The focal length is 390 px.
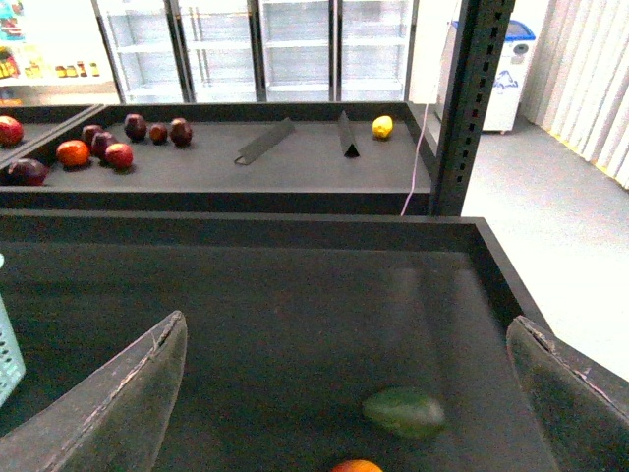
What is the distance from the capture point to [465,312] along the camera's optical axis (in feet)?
2.15

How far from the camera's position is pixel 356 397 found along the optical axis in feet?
1.70

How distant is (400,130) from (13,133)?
1.35 m

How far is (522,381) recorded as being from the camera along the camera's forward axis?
0.09m

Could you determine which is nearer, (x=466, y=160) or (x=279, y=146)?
(x=466, y=160)

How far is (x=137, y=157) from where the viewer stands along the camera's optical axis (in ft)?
4.04

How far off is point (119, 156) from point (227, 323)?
77.1cm

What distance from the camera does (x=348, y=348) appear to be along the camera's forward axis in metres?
0.59

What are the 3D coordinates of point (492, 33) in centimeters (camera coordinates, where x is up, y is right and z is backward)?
(31.6, 27.2, -59.2)

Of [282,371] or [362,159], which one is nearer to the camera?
[282,371]

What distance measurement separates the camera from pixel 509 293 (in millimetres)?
611

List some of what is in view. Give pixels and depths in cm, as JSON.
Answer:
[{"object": "green fruit", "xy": [405, 411], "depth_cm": 45.8}]

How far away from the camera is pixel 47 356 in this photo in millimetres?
578

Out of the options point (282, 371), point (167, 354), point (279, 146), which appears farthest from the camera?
point (279, 146)

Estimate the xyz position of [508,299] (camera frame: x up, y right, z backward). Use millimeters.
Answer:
(-92, 305, -613)

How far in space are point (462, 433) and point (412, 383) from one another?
8.6cm

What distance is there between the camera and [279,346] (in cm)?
59.6

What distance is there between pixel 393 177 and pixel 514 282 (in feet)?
1.70
